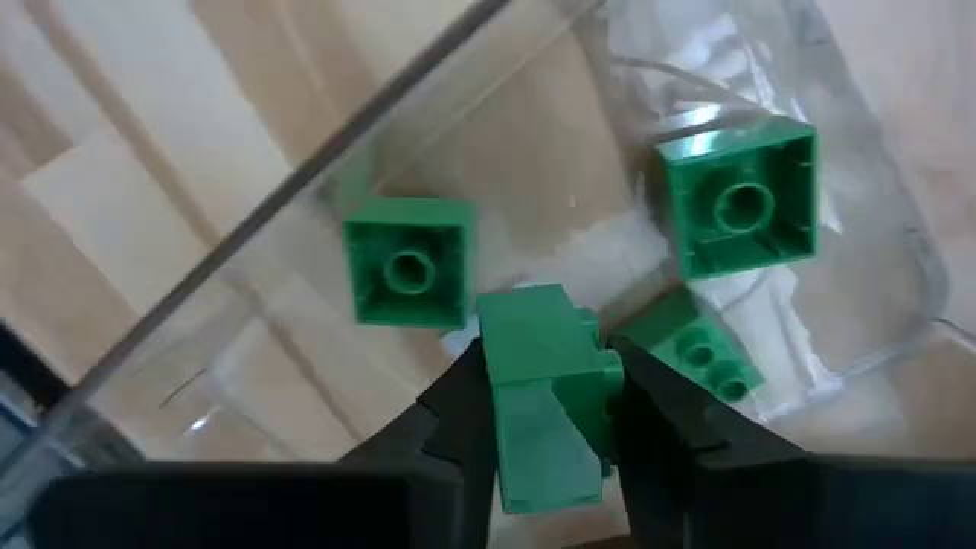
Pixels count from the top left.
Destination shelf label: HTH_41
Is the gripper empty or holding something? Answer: Holding something
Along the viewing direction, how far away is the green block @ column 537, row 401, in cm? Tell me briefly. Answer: I'd say 8.5 cm.
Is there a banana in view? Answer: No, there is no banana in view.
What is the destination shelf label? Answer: The destination shelf label is HTH_41.
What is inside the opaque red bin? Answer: The bin is actually clear, not opaque red, and it has green blocks in it.
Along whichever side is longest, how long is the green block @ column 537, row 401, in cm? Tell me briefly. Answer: About 4.7 cm.
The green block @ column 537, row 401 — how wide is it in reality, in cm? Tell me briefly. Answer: I'd put it at 2.2 cm.
